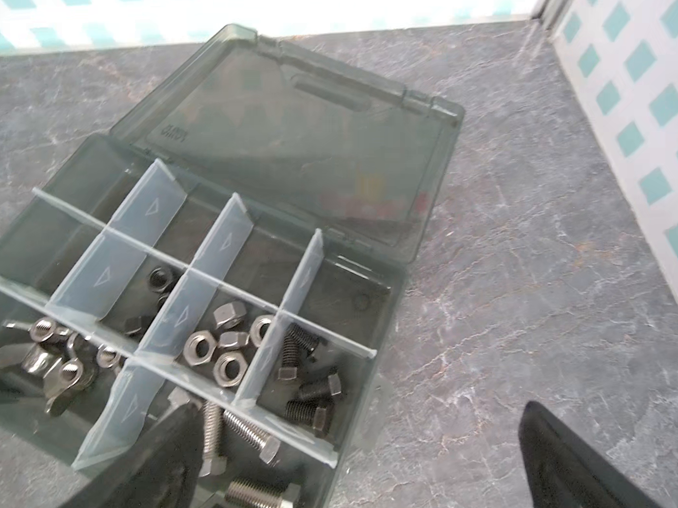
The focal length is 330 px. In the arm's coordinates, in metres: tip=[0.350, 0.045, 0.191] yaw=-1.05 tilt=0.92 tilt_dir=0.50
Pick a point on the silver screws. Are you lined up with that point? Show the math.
Silver screws: pixel (256, 501)
Spot straight below the gripper: (352, 417)
Offset right in the image: about -0.064 m
Offset up in the image: about -0.047 m
Image right, in the arm's axes = (cos(yaw), sin(yaw)) = (cos(-1.05), sin(-1.05)) = (0.498, -0.867)
Image up, in the arm's axes = (-sin(yaw), cos(yaw)) = (0.867, 0.498)
Move = offset right * image right + offset up * image up = -0.064 * (0.498, -0.867) + (-0.047) * (0.867, 0.498) = (-0.073, 0.032) m
Target = tip + move = (0.350, 0.045) + (-0.073, 0.032) = (0.277, 0.077) m
Distance to move = sqrt((-0.073)^2 + 0.032^2) = 0.080 m
Lined up (within 0.02 m)? 0.080 >= 0.02, so no
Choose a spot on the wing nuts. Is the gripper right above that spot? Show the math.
Wing nuts: pixel (63, 372)
Spot straight below the gripper: (352, 417)
Offset right in the image: about -0.213 m
Offset up in the image: about 0.028 m
Image right, in the arm's axes = (cos(yaw), sin(yaw)) = (cos(-1.05), sin(-1.05)) = (0.498, -0.867)
Image up, in the arm's axes = (-sin(yaw), cos(yaw)) = (0.867, 0.498)
Move = offset right * image right + offset up * image up = -0.213 * (0.498, -0.867) + 0.028 * (0.867, 0.498) = (-0.082, 0.199) m
Target = tip + move = (0.350, 0.045) + (-0.082, 0.199) = (0.268, 0.244) m
Distance to move = sqrt((-0.082)^2 + 0.199^2) = 0.215 m
Lined up (within 0.02 m)? 0.215 >= 0.02, so no
